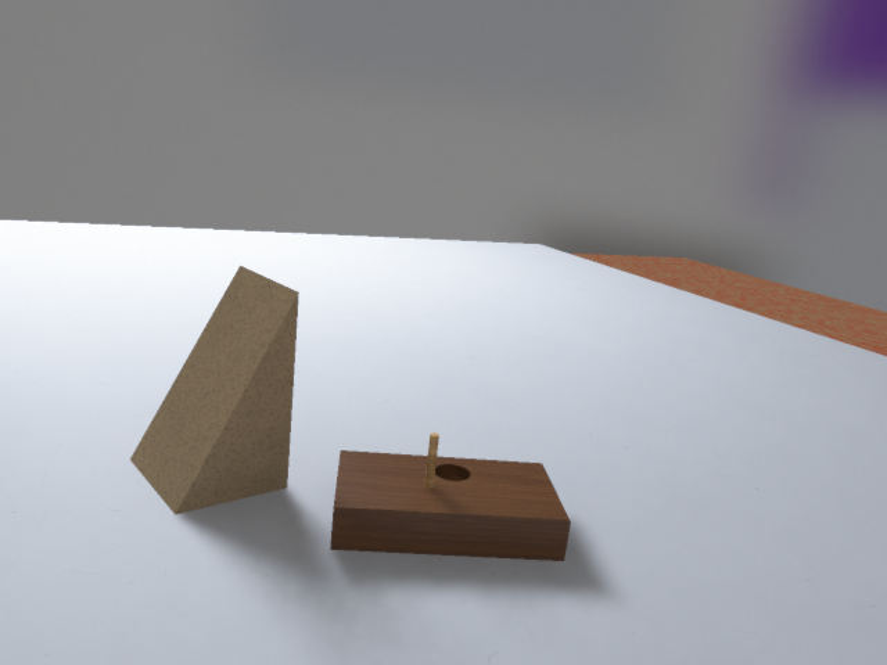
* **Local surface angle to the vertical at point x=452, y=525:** 0°
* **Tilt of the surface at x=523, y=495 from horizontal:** 0°
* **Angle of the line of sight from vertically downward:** 75°
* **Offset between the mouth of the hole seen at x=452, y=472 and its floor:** 0.5 cm
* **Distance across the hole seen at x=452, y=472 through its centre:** 1.8 cm
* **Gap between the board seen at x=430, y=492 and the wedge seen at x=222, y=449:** 2.3 cm
